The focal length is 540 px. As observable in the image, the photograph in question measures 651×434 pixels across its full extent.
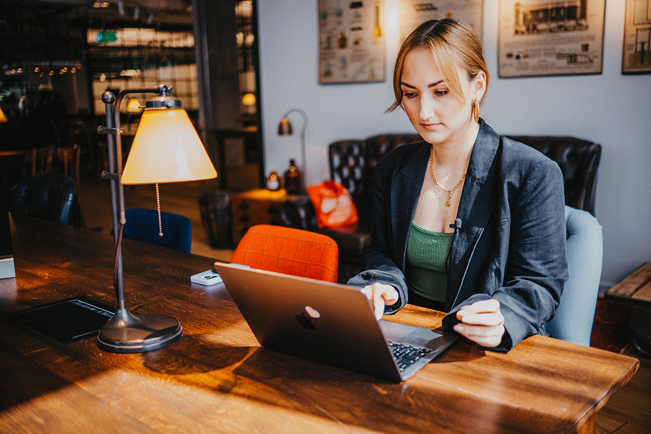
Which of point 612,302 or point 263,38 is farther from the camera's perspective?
point 263,38

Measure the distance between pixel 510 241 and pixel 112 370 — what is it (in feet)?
3.20

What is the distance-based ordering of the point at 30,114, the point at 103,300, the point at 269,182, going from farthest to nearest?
the point at 30,114
the point at 269,182
the point at 103,300

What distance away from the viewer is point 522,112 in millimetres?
3654

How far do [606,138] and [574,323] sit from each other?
2438 mm

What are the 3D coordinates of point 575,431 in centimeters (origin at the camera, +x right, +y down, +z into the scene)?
(39, 33, 83)

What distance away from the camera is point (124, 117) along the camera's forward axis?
13508 millimetres

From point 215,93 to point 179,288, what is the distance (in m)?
6.85

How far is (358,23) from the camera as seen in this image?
4.30m

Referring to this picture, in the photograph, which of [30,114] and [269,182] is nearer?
[269,182]

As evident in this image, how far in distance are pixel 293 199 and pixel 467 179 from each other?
2729mm

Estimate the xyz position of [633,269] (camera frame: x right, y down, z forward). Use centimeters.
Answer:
(194, 33, 338)

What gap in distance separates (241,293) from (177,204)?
20.6 feet

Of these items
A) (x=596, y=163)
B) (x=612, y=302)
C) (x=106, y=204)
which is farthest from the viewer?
(x=106, y=204)

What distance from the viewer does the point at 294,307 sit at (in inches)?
38.0

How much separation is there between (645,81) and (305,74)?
264 centimetres

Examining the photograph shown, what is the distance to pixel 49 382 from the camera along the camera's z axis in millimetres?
1026

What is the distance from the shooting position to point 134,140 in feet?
3.69

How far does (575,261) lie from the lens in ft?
4.41

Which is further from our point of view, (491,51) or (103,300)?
(491,51)

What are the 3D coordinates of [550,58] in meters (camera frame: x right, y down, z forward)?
(1.46, -1.03, 3.48)

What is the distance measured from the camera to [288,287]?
0.94 meters

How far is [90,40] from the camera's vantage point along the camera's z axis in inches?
496
